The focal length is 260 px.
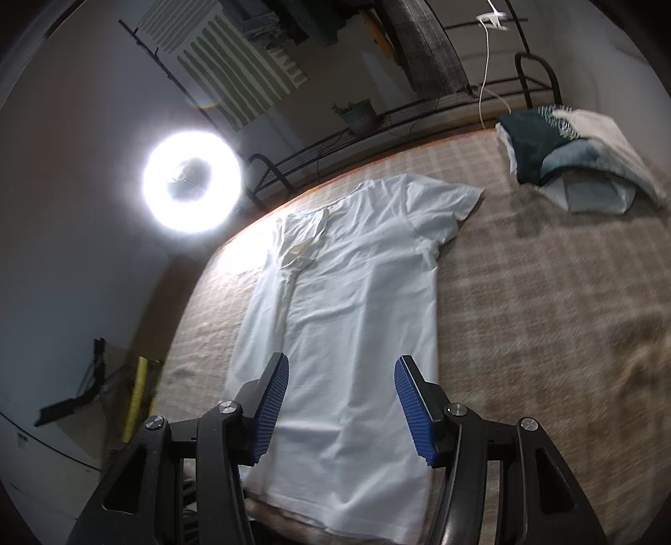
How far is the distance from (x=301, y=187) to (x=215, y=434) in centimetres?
145.8

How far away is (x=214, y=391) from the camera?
0.36m

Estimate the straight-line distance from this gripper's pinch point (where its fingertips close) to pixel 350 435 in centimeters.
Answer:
12.4

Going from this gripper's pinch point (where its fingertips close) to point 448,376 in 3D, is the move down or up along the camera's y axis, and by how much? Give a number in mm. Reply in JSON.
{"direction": "down", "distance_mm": 39}

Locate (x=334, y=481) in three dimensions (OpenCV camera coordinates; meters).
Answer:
(-0.002, 0.173, 0.189)

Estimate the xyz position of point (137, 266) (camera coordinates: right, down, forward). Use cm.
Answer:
(-201.2, -24.9, 202.3)

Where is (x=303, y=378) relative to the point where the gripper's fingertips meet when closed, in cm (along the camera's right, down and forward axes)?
(-3.9, 6.2, 15.0)

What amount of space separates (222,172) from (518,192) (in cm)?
66.9

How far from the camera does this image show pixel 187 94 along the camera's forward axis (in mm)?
794

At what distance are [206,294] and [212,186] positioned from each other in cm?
29.1

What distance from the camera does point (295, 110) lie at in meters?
1.17

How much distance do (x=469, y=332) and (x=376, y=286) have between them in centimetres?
11.8

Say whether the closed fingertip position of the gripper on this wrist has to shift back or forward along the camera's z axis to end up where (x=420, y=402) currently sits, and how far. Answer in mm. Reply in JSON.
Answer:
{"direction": "back", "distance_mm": 51}

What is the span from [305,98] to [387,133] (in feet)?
1.61

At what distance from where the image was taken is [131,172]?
57.36 inches

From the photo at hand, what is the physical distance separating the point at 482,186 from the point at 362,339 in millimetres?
271

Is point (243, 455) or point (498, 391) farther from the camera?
point (498, 391)

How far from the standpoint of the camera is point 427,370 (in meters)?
0.21

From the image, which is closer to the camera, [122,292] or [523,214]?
[523,214]

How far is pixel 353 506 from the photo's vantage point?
0.523 feet

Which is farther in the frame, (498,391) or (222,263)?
(222,263)

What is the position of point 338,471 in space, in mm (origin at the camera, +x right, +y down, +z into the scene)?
(1, 163, 193)

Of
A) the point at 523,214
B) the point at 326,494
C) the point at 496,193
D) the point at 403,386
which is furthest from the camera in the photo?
the point at 496,193

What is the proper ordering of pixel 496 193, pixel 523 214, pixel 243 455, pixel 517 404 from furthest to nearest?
pixel 496 193 → pixel 523 214 → pixel 517 404 → pixel 243 455

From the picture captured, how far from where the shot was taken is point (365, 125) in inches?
34.02

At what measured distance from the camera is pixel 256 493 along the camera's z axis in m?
0.22

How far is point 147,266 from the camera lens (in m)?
2.13
